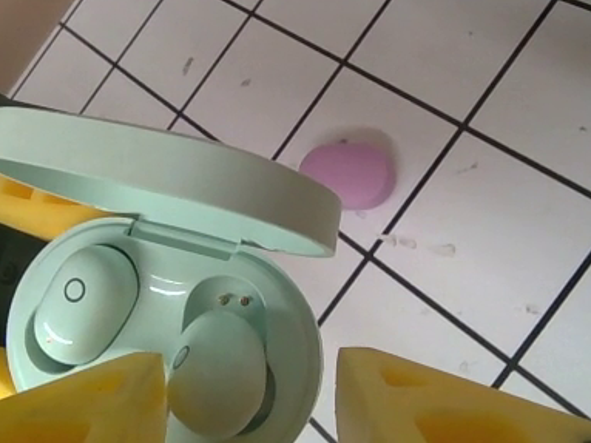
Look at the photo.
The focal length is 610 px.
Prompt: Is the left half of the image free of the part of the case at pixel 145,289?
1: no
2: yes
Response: 1

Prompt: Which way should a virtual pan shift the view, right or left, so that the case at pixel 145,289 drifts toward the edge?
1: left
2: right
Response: 2

